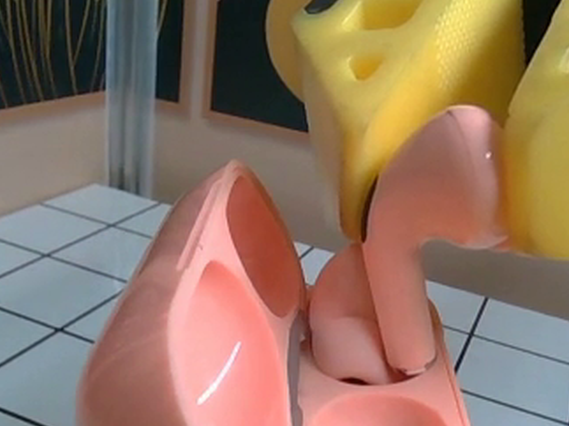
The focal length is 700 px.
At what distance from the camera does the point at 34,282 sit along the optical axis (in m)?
0.639

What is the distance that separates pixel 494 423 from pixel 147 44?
1.984 feet

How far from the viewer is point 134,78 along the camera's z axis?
882 mm

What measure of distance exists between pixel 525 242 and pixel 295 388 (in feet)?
0.106

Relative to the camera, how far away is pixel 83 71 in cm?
83.6

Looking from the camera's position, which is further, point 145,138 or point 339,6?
point 145,138

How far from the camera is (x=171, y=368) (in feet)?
0.201

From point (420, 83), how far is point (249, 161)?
78.7cm

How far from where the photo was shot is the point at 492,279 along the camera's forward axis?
0.766m

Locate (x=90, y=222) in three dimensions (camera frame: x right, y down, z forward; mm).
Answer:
(-207, 12, 778)

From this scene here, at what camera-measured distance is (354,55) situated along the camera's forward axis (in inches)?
3.51

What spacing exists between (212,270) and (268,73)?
2.532 feet

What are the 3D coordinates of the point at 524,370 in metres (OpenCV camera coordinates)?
(0.210, 0.138, 0.585)

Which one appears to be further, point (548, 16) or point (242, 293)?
point (548, 16)

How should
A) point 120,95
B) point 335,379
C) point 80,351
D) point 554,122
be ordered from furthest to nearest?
point 120,95
point 80,351
point 335,379
point 554,122

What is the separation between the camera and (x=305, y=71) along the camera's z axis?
0.099 meters

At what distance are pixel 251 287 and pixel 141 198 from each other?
2.626ft

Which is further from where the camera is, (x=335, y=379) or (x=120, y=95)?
(x=120, y=95)

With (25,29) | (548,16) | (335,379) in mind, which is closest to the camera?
(335,379)

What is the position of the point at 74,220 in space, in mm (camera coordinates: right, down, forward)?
(-224, 10, 778)

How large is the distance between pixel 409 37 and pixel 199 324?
0.147 ft

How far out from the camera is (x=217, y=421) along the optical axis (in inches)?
2.54

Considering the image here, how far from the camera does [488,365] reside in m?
0.585
